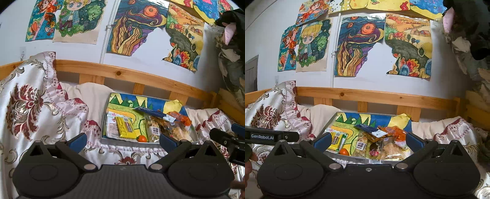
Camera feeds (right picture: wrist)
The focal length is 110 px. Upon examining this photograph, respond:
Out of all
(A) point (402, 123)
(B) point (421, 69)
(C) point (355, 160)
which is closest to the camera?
(C) point (355, 160)

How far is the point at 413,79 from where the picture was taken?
0.541 metres

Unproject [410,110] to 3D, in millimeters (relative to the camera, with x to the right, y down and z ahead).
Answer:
(194, 22, 510)

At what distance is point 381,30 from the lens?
1.665 feet

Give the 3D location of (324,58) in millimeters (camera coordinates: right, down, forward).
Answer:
(-256, -274, 587)

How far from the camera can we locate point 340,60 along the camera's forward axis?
1.891 ft

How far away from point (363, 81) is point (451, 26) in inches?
19.67

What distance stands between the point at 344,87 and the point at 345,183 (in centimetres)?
59.7

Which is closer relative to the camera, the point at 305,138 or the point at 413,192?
the point at 413,192

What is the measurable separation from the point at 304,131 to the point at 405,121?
424 mm

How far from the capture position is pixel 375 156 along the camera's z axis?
0.316 m

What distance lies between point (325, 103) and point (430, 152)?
0.580 m

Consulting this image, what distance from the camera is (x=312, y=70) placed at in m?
0.616

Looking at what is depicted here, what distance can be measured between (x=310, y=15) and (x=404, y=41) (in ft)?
2.152

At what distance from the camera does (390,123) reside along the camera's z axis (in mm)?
498

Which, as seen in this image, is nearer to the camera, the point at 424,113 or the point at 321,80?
the point at 424,113

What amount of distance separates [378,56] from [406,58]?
5.72 inches

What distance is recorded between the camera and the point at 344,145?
39.9 cm

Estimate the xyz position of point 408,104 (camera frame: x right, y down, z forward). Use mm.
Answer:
(181, -6, 504)

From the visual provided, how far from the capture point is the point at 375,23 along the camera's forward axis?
0.503 metres

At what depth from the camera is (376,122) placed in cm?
51.2

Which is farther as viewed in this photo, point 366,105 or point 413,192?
point 366,105

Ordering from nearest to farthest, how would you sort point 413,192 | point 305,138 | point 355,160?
point 413,192 < point 355,160 < point 305,138
